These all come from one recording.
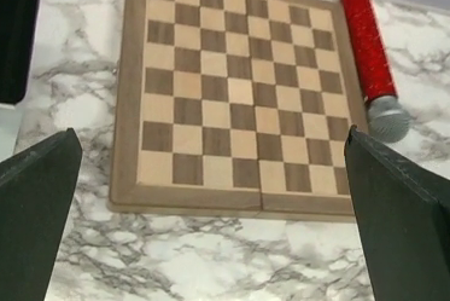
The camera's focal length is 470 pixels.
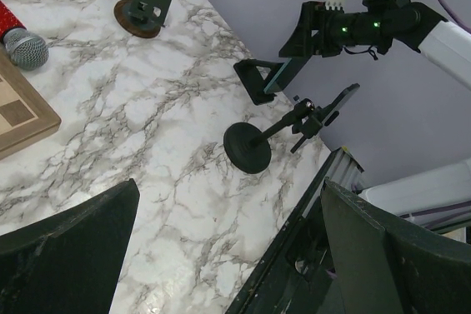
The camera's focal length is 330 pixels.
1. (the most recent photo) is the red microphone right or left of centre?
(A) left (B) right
A
